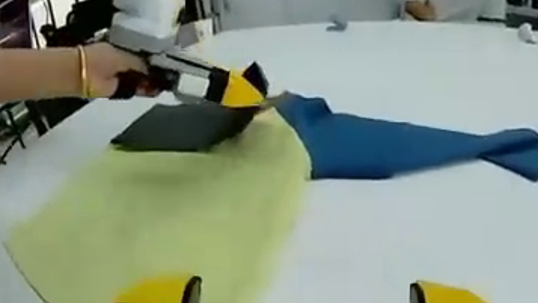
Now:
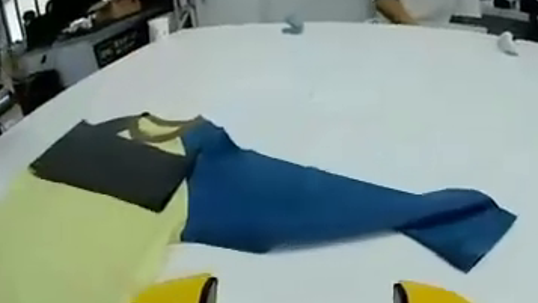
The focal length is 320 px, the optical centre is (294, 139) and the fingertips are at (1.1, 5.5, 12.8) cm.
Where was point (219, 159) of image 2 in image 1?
[318, 122]
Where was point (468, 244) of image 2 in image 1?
[530, 165]
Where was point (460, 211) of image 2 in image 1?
[519, 144]
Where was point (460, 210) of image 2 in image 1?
[518, 143]
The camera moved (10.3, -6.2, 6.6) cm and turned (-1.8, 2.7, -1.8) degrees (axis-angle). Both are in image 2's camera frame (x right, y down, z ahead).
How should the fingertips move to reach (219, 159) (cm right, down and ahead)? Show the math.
Match in image 1: (318, 122)
Lens distortion: small
Corrected for the turn = (318, 122) rotated by (1.8, -2.7, 1.8) degrees = (304, 112)
Parallax in x = 304 − 219 = 85 px
Pixels from centre = 304 − 294 = 10 px
Depth = (focal length × move right − pixels from centre × move ahead) / parallax = (320 × 10.3 − 10 × 6.6) / 85 = (3296 − 66) / 85 = 3230 / 85 = 38.0 cm
Right of the camera ≈ -9.1 cm
Down from the camera ≈ 2.4 cm
Offset = (right, down, depth) − fingertips = (-9.1, 2.4, 38.0) − (1.1, 5.5, 12.8) = (-10.2, -3.1, 25.2) cm
Between the fingers? no
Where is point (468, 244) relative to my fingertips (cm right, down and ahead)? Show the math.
Match in image 1: (530, 165)
Lens distortion: too large to triangulate
Estimated depth ≈ 23.4 cm
Right of the camera ≈ 14.9 cm
Down from the camera ≈ 9.0 cm
Offset = (right, down, depth) − fingertips = (14.9, 9.0, 23.4) − (1.1, 5.5, 12.8) = (13.8, 3.5, 10.6) cm
Between the fingers? no
